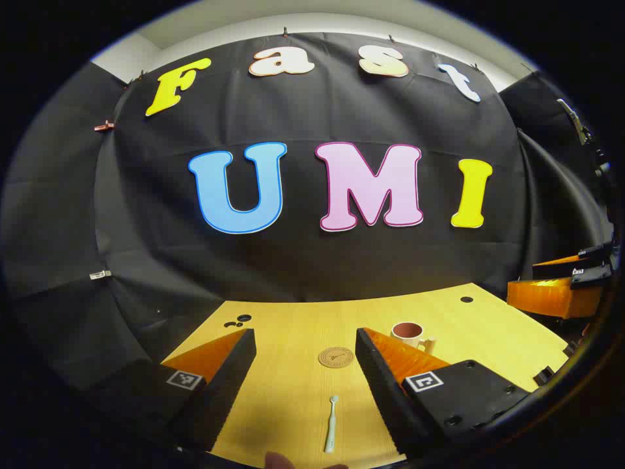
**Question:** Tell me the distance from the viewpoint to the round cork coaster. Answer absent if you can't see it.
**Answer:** 45.1 cm or so.

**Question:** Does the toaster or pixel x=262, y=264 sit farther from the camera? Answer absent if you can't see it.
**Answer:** absent

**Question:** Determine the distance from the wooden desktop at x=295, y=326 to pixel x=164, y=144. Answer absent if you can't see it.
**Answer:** Estimated: 88.5 cm.

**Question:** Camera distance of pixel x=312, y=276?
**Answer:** Estimated at 73.5 cm.

